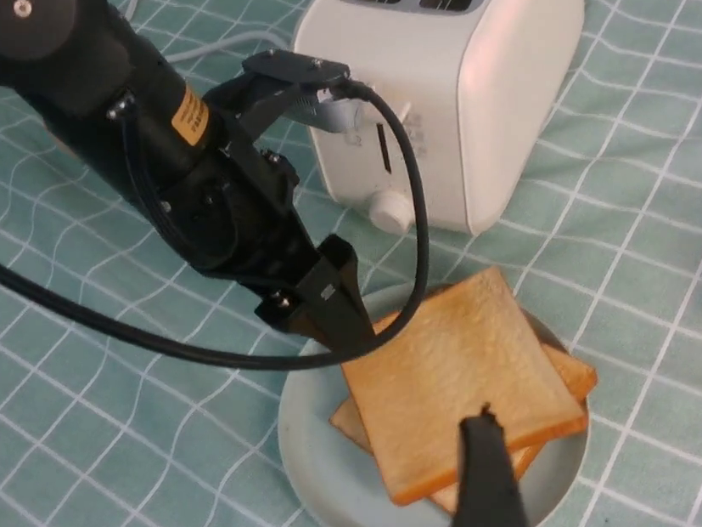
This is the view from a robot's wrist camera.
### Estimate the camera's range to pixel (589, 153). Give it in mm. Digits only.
582

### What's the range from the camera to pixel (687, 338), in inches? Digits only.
18.8

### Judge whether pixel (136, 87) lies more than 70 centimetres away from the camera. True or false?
False.

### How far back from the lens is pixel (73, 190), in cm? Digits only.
67.0

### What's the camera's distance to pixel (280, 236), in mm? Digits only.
378

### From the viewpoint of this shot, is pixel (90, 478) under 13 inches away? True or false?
False.

